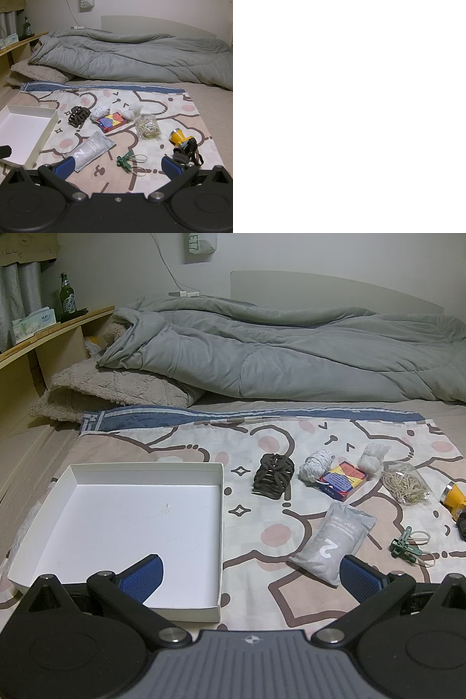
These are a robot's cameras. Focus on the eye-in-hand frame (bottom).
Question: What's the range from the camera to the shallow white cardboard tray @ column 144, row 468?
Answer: About 47.9cm.

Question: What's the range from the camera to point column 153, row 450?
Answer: About 57.4cm.

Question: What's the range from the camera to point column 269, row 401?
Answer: About 77.5cm.

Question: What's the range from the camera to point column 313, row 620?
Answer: About 27.7cm.

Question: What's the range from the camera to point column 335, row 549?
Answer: About 33.6cm.

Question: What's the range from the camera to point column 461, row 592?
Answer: About 6.0cm.

